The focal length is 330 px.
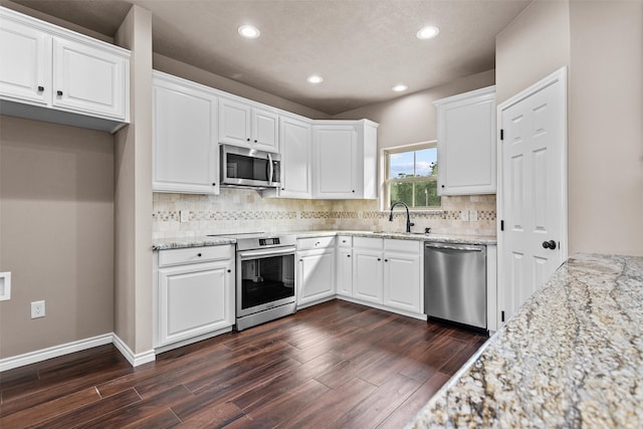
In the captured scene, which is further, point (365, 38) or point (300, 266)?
point (300, 266)

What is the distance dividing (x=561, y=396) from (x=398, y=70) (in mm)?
3799

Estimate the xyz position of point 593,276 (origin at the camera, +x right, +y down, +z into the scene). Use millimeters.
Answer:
(914, 209, 1119)

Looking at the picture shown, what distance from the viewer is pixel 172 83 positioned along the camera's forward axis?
3004mm

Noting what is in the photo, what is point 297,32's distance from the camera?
9.62 ft

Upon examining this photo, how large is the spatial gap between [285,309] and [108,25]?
10.1 ft

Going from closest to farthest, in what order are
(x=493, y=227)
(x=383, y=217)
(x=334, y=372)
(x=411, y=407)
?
(x=411, y=407) < (x=334, y=372) < (x=493, y=227) < (x=383, y=217)

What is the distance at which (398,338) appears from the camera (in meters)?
3.04

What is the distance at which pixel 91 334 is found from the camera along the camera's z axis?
9.34 feet

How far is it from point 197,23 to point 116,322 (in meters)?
2.65

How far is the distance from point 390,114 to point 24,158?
12.9 ft

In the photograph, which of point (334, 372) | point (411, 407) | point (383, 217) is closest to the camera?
point (411, 407)

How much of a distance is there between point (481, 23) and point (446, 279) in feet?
7.63

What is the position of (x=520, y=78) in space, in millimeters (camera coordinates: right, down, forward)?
(1619, -1101, 2701)

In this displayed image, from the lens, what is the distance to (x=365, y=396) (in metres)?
2.09

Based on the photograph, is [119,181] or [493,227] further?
[493,227]

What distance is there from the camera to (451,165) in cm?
355

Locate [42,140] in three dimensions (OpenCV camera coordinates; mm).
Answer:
(-2174, -580, 2596)

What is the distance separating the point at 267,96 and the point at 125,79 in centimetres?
206

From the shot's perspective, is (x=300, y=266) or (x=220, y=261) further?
(x=300, y=266)

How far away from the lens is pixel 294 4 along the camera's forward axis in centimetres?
254

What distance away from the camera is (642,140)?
190 cm

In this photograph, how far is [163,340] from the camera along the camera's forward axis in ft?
8.87
